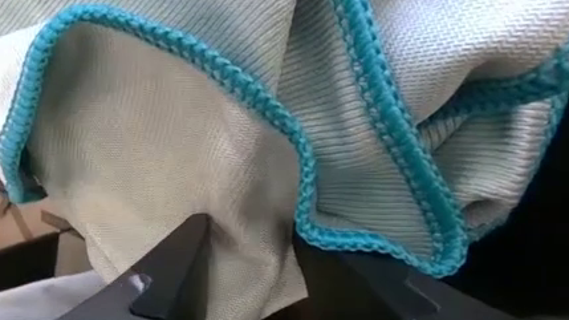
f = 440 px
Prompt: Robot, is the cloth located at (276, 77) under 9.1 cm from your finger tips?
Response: Yep.

